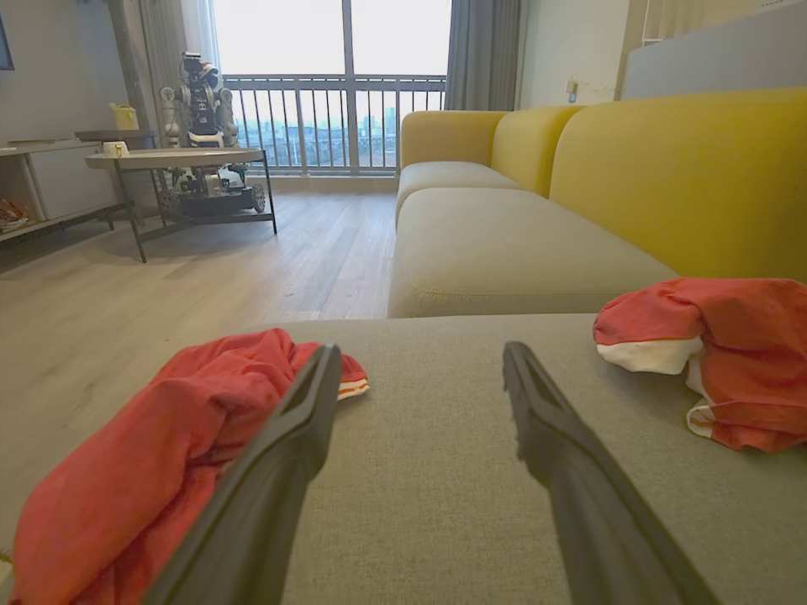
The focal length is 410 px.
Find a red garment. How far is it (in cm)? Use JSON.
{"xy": [764, 339], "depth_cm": 30.0}
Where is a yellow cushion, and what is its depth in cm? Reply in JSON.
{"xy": [760, 183], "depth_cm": 66.7}
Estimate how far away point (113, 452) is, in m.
0.223
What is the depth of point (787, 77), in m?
0.929
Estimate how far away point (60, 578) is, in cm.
18.1
